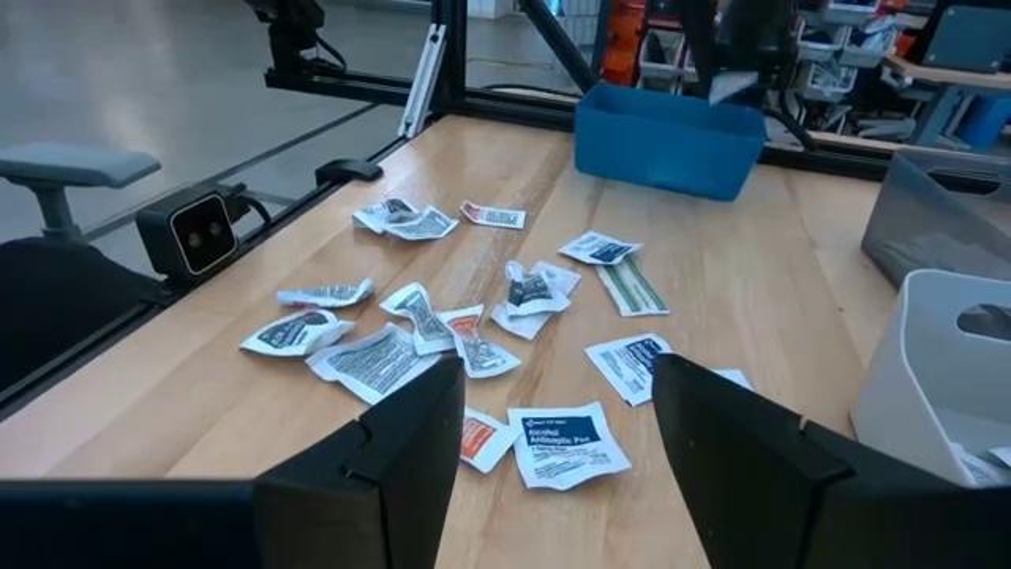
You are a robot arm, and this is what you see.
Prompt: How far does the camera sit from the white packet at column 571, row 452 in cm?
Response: 24.2

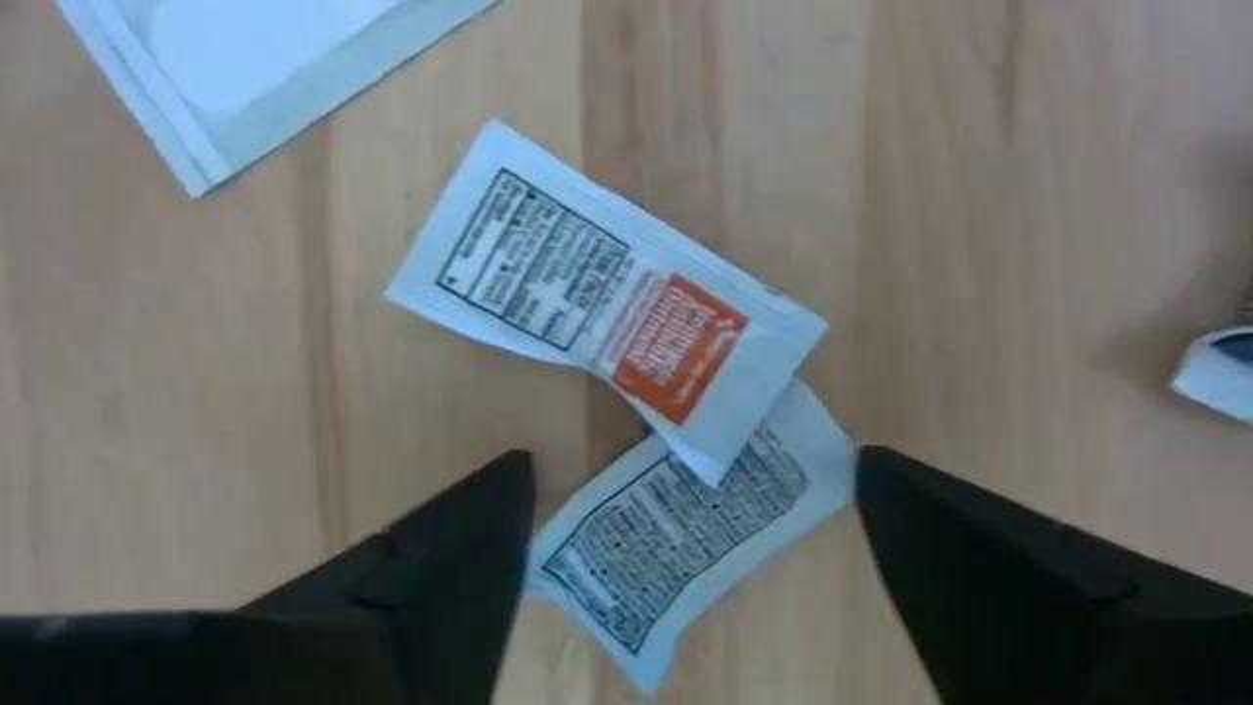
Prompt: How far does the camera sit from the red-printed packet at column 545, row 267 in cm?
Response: 10.3

